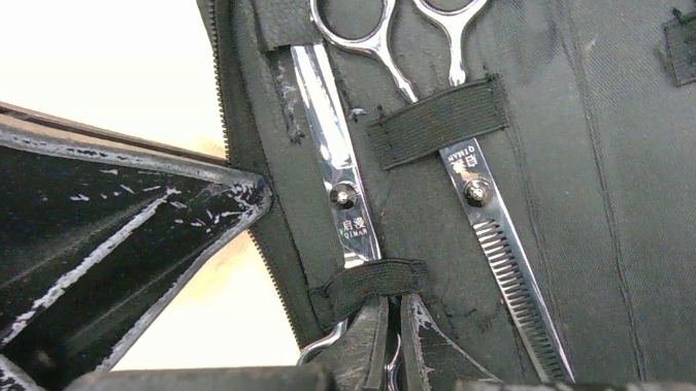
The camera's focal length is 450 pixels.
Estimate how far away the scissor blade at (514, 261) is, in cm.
13.4
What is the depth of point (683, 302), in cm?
12.8
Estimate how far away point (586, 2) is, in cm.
12.3
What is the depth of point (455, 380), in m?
0.08
